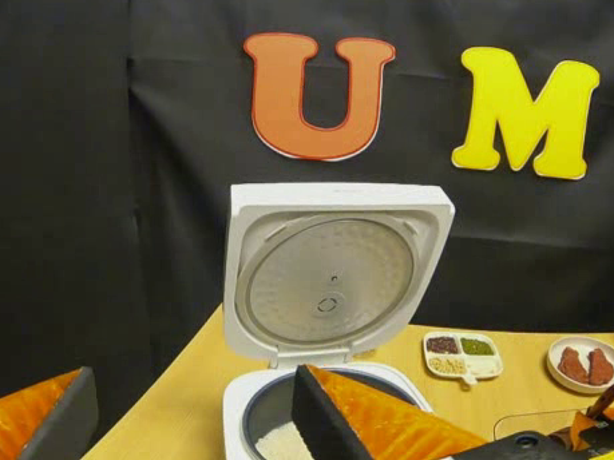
Measured from the camera, pixel [129, 262] is 34.8 in away.
The depth gap between pixel [431, 211] and the farther pixel [550, 237] is 17.2 in.
Weighing pixel [454, 448] against pixel [115, 372] for camera distance, the nearer is pixel [454, 448].
Looking at pixel [345, 51] and pixel [149, 330], the one further back is pixel [149, 330].
